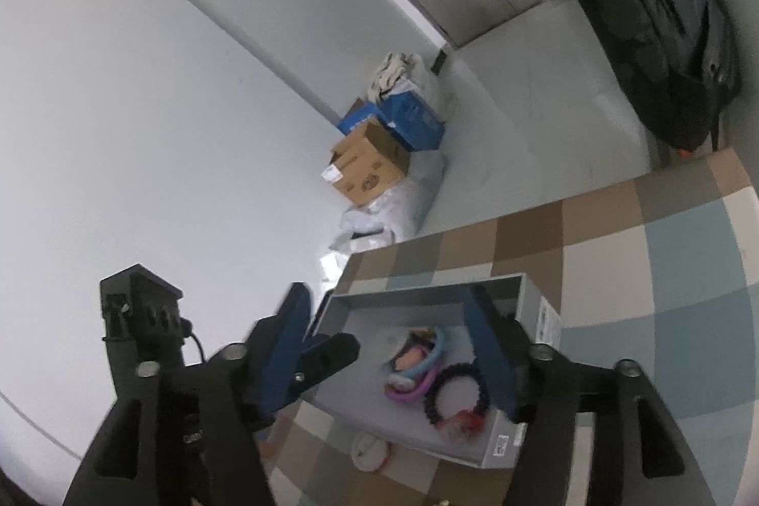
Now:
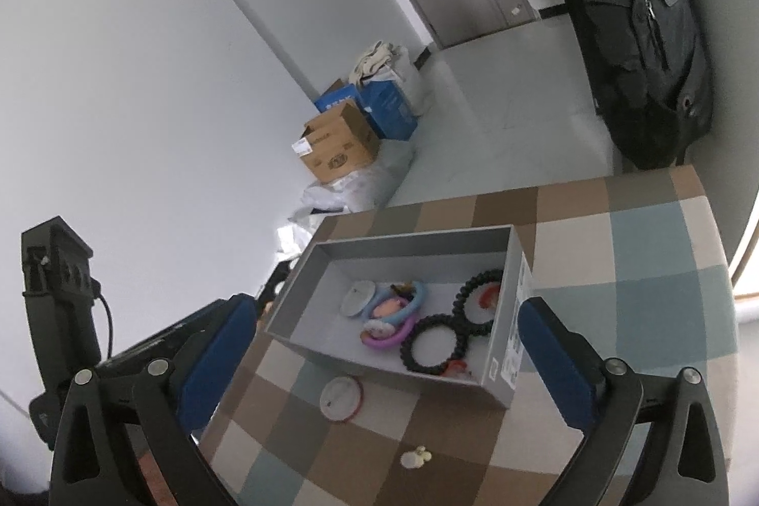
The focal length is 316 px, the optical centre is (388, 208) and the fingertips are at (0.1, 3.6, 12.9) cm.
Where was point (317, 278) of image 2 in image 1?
[337, 331]
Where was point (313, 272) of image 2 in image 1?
[332, 325]
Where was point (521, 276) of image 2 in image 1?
[541, 324]
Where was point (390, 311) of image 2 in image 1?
[412, 362]
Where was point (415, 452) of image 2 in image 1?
out of view
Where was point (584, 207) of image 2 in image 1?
[614, 220]
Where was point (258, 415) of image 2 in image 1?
[298, 461]
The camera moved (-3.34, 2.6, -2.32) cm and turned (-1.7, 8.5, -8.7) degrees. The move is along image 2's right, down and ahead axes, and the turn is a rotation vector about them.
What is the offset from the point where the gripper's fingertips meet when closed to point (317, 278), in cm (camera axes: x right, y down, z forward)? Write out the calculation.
Match in image 1: (337, 331)
Lens distortion: small
Without the rotation = (337, 331) rotated by (1.7, -8.5, 8.7) degrees = (270, 312)
Disparity in x = 270 - 317 = -47 px
Pixels from centre = 270 - 388 = -118 px
Depth = (focal length · move right - pixels from centre · move ahead) / disparity = (316 · (-3.34) - (-118) · (-2.32)) / (-47) = (-1055.44 - 273.76) / (-47) = -1329.2 / (-47) = 28.3 cm
Right of the camera ≈ -6.6 cm
Down from the camera ≈ 6.6 cm
Offset = (right, down, depth) - fingertips = (-6.6, 6.6, 28.3) - (0.1, 3.6, 12.9) = (-6.7, 3.0, 15.4) cm
Would the fingertips close on that exact spot? no
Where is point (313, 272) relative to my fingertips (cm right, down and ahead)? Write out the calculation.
Match in image 1: (332, 325)
Lens distortion: small
Without the rotation = (332, 325) rotated by (1.7, -8.5, 8.7) degrees = (266, 305)
Disparity in x = 266 - 313 = -47 px
Pixels from centre = 266 - 388 = -122 px
Depth = (focal length · move right - pixels from centre · move ahead) / disparity = (316 · (-3.34) - (-122) · (-2.32)) / (-47) = (-1055.44 - 283.04) / (-47) = -1338.48 / (-47) = 28.5 cm
Right of the camera ≈ -7.1 cm
Down from the camera ≈ 6.0 cm
Offset = (right, down, depth) - fingertips = (-7.1, 6.0, 28.5) - (0.1, 3.6, 12.9) = (-7.2, 2.4, 15.6) cm
Would the fingertips close on that exact spot? no
